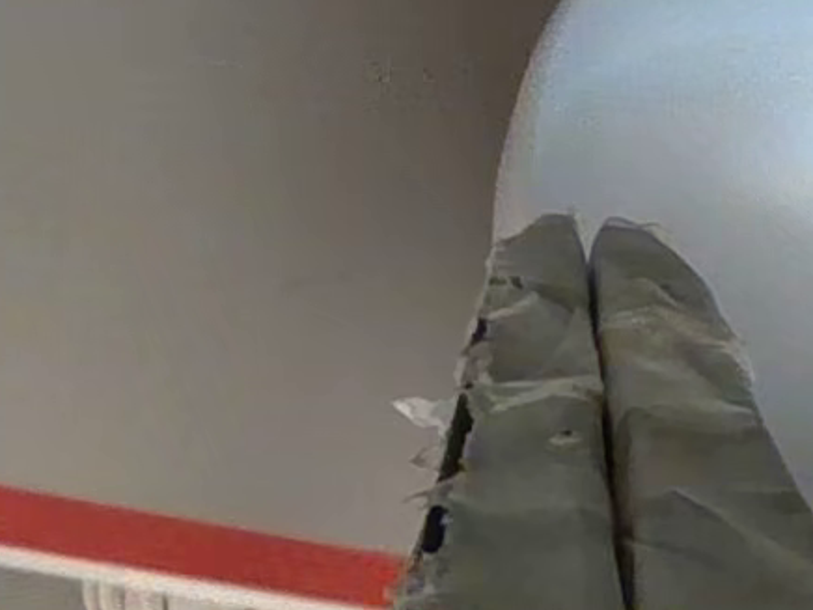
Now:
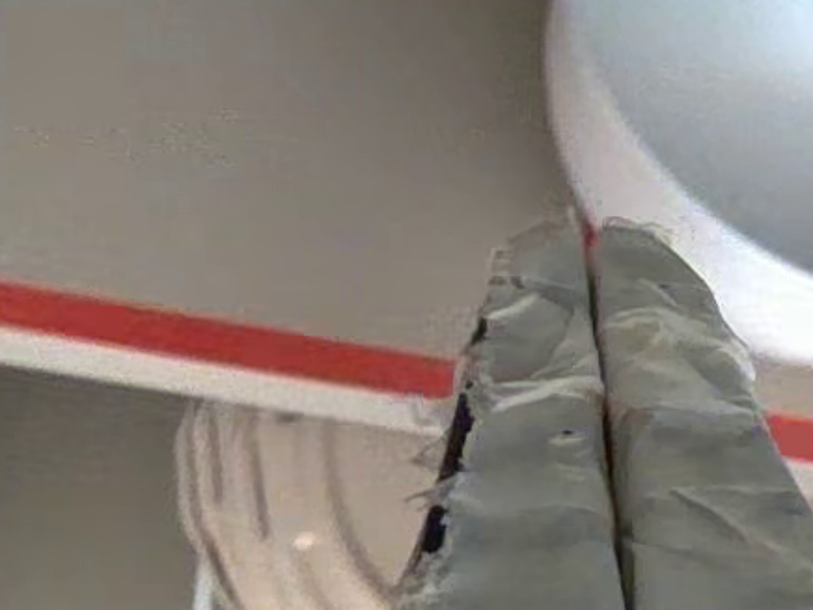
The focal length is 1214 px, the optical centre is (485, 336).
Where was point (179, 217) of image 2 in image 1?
[53, 369]
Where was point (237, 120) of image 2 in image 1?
[132, 240]
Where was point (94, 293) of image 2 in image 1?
out of view
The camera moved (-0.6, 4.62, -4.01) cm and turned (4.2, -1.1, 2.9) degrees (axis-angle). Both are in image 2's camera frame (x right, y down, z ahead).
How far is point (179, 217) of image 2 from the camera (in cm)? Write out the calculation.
Match in image 1: (53, 369)
Lens distortion: small
With the camera's turn undone = (53, 369) rotated by (-4.2, 1.1, -2.9) degrees = (81, 479)
Shift in y = 479 - 217 = 262 px
Pixels from centre = 479 - 336 = 143 px
Depth = (focal length × move down - pixels from centre × move ahead) / shift = (1214 × 4.62 - 143 × (-4.01)) / 262 = (5608.68 - (-573.43)) / 262 = 6182.11 / 262 = 23.6 cm
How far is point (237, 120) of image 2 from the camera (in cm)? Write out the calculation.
Match in image 1: (132, 240)
Lens distortion: small
With the camera's turn undone = (132, 240) rotated by (-4.2, 1.1, -2.9) degrees = (156, 347)
Shift in y = 347 - 120 = 227 px
Pixels from centre = 347 - 336 = 11 px
Depth = (focal length × move down - pixels from centre × move ahead) / shift = (1214 × 4.62 - 11 × (-4.01)) / 227 = (5608.68 - (-44.11)) / 227 = 5652.79 / 227 = 24.9 cm
